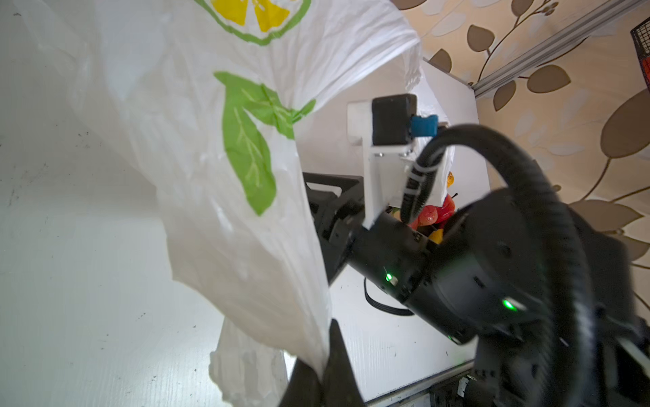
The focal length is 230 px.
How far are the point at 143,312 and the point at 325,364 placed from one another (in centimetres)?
27.1

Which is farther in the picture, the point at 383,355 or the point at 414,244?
the point at 383,355

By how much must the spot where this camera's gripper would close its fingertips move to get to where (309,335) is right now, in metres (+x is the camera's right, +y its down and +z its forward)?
(-0.004, -0.008, -0.015)

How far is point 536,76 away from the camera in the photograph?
25.78 inches

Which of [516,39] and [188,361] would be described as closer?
[188,361]

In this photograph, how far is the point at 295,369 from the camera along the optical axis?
68mm

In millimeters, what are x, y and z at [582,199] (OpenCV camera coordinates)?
(638, -11, 557)

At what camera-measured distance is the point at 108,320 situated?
0.763 feet

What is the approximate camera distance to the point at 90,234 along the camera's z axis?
0.24m

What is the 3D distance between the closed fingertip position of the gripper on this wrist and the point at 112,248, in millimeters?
273

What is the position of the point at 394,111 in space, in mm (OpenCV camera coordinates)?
(43, -52, 137)

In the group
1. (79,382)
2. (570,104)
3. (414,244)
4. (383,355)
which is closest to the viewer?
(414,244)

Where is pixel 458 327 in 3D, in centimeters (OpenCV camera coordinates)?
(9.2, 7.9, 15.4)

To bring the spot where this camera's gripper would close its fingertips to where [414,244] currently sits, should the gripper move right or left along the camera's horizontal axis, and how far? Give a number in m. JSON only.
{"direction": "right", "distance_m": 0.072}

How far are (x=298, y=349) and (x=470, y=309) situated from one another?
0.326ft

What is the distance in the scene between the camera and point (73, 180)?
0.786 feet

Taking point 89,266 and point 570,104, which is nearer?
point 89,266

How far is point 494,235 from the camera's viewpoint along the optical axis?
0.11 metres

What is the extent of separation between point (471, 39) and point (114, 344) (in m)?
0.90

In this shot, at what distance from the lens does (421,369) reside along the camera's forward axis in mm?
420

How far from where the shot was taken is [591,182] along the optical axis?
546 millimetres

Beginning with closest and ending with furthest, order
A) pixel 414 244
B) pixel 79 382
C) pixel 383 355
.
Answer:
pixel 414 244 → pixel 79 382 → pixel 383 355

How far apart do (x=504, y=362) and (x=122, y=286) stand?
13.64 inches

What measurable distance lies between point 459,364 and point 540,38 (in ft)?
2.62

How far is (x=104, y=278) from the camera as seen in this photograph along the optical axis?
237 mm

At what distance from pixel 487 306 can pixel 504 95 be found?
870mm

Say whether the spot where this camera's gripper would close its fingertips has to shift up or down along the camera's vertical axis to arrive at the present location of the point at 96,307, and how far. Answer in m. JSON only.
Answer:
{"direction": "down", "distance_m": 0.048}
